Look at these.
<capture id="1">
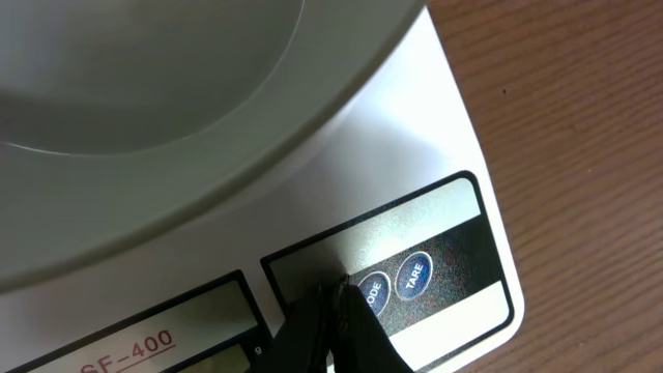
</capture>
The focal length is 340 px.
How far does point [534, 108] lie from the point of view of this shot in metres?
approximately 0.131 m
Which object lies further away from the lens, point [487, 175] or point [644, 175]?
point [644, 175]
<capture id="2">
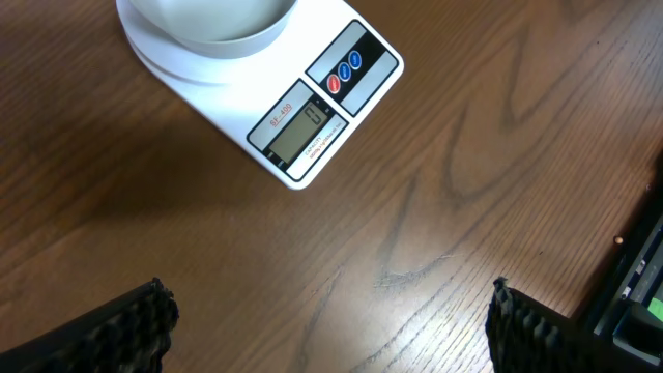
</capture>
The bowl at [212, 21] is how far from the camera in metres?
approximately 0.249 m
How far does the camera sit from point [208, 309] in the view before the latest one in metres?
approximately 0.089 m
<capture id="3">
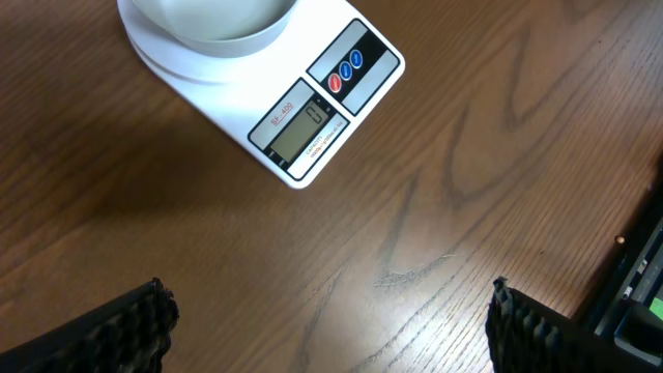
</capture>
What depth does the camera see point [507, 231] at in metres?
approximately 0.308 m
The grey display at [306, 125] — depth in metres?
approximately 0.274 m
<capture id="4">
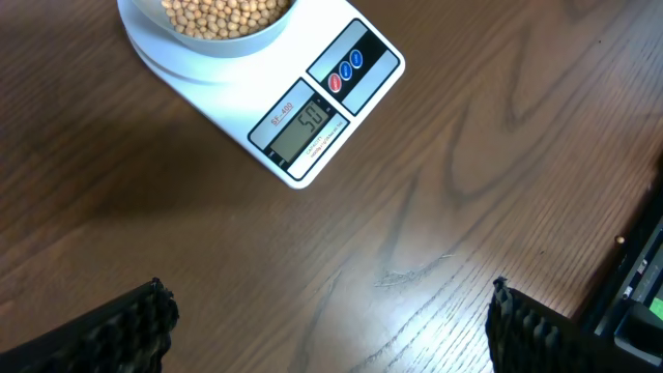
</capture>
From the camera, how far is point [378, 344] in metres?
approximately 0.280 m
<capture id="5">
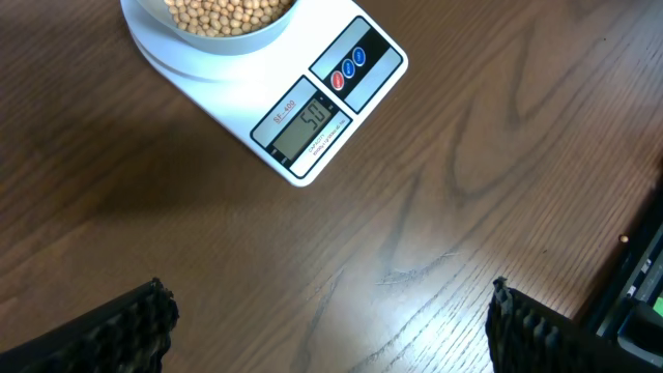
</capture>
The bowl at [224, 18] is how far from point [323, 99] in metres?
approximately 0.093 m
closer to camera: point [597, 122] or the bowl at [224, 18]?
the bowl at [224, 18]
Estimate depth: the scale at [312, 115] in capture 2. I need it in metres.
approximately 0.276 m
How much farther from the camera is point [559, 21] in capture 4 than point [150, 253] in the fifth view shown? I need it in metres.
0.078 m
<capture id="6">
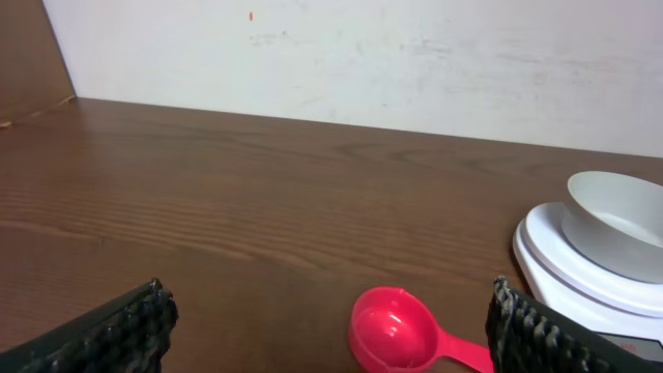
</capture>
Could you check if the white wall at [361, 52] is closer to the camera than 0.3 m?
no
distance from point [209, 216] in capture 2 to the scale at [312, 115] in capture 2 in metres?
approximately 0.118 m
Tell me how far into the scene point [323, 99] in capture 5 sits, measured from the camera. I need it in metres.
approximately 0.277 m
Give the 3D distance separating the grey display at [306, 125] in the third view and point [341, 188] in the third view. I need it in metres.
approximately 0.061 m
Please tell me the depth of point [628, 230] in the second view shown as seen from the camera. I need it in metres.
approximately 0.327 m
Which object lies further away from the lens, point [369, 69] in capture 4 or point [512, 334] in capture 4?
point [369, 69] in capture 4
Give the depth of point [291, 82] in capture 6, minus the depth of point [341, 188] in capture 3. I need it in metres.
0.267 m
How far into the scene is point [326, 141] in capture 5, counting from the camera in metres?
approximately 0.277 m
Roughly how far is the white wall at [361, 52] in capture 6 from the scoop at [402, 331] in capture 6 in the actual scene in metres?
approximately 0.420 m
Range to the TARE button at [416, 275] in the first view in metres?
approximately 0.102 m
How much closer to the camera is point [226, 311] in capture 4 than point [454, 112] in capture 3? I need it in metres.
0.047 m
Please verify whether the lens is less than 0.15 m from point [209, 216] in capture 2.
no
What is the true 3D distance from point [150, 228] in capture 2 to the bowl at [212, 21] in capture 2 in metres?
approximately 0.166 m
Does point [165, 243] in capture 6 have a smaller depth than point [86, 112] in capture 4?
no
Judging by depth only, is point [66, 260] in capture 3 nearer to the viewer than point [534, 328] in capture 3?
no
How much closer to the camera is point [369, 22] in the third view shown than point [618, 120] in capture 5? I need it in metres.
0.046 m
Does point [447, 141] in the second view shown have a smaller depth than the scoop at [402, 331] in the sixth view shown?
no
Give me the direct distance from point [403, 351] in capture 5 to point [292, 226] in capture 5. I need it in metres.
approximately 0.140 m
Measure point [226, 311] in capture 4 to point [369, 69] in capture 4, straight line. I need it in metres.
approximately 0.232 m
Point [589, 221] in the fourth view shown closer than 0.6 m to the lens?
yes
